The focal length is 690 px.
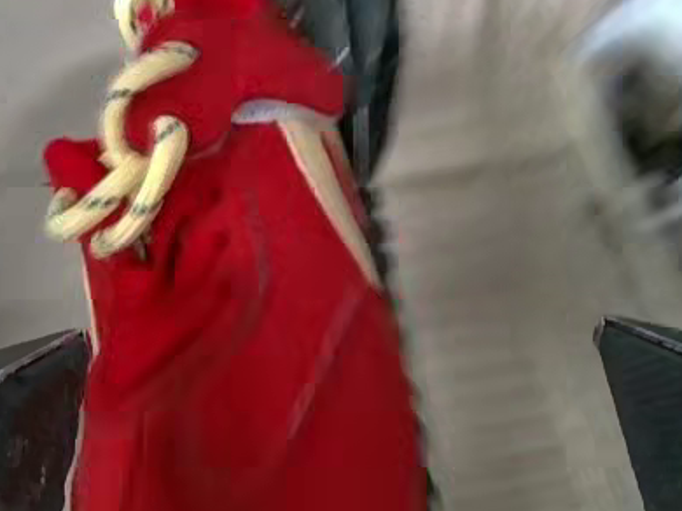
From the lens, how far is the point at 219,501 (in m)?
0.107

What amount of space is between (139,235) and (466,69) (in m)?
0.305

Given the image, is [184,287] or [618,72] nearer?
[184,287]

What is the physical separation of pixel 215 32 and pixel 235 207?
35 mm

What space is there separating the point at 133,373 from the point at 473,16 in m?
0.348

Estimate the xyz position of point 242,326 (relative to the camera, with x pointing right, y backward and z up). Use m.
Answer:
(-0.017, -0.116, -0.012)

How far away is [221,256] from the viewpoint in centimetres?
11.9

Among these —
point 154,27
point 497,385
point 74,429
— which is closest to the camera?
point 74,429

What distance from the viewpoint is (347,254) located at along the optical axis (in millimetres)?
129

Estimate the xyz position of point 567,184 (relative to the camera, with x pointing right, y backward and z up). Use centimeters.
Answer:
(11.0, -34.3, 3.5)

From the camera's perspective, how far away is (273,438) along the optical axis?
0.114 metres

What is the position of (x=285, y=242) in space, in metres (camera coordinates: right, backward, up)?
(-0.010, -0.124, 0.002)

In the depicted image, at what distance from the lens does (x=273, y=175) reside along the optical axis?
127 mm

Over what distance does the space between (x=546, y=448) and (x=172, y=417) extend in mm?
225

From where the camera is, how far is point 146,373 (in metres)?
0.110

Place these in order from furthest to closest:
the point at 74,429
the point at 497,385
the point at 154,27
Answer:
1. the point at 497,385
2. the point at 154,27
3. the point at 74,429

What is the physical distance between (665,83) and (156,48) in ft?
0.385

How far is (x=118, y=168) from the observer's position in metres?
0.114

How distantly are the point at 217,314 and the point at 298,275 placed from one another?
17 mm

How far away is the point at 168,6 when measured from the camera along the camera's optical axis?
0.452 ft

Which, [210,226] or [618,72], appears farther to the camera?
[618,72]

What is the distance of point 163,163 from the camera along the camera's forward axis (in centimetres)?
11.1
